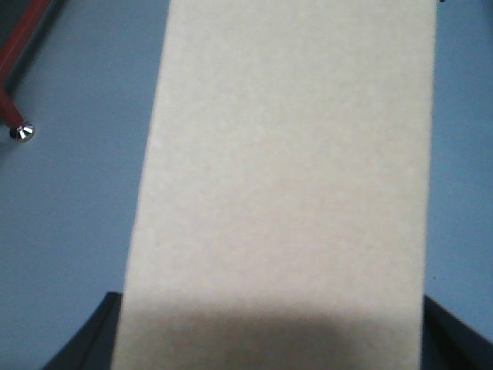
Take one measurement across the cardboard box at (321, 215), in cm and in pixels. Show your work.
True size ≈ 5.5 cm
Endpoints: (138, 207), (425, 221)
Size in pixels = √((425 - 138)² + (221 - 207)²) = 287 px
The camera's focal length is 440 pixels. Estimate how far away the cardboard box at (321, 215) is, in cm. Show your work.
Depth = focal length × true size / size in pixels = 440 × 5.5 / 287 = 8.4 cm
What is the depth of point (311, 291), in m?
0.08
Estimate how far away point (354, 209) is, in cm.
8.3
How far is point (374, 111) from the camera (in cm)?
8.6
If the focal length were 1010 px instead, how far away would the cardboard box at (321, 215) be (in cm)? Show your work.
Depth = focal length × true size / size in pixels = 1010 × 5.5 / 287 = 19.4 cm
